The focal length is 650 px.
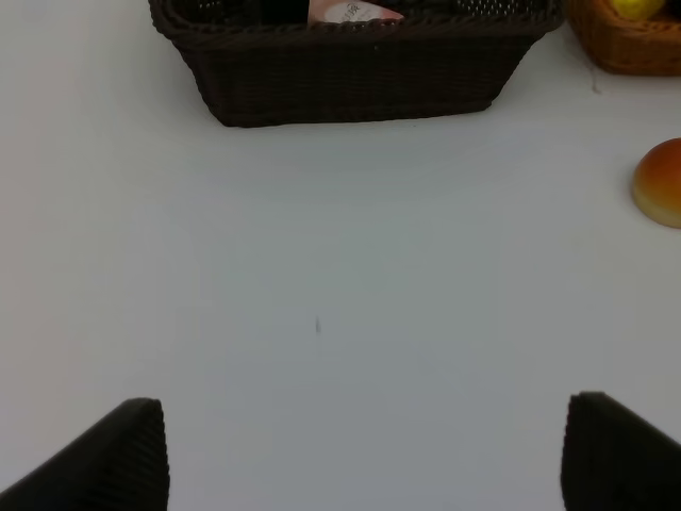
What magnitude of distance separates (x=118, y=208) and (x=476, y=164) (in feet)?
0.919

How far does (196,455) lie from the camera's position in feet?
1.186

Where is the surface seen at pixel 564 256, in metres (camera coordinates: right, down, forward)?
(0.162, 0.003, 0.467)

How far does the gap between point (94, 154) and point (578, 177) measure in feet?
1.262

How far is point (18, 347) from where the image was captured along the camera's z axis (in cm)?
40.0

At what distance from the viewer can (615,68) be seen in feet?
1.976

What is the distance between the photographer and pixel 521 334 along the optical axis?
0.422m

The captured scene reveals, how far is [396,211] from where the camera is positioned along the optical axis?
0.489m

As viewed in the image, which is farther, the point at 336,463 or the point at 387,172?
the point at 387,172

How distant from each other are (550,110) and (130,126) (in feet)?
1.186

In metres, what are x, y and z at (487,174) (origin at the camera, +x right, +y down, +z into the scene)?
(0.119, -0.062, 0.520)

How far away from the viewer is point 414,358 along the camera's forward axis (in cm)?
40.7

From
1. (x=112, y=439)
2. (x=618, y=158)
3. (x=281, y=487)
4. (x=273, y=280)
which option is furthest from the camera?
(x=618, y=158)

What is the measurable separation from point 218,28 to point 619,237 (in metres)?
0.325

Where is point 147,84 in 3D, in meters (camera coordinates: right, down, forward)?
(-0.169, -0.147, 0.574)

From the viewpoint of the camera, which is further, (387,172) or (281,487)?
(387,172)

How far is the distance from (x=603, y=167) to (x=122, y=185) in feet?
1.251

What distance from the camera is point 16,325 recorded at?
1.347 ft

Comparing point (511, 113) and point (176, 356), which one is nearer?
point (176, 356)

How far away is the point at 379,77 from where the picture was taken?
505mm

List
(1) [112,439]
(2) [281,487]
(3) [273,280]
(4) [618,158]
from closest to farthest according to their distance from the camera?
(1) [112,439], (2) [281,487], (3) [273,280], (4) [618,158]

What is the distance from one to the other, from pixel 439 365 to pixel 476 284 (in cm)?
7.2

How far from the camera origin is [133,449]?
100mm
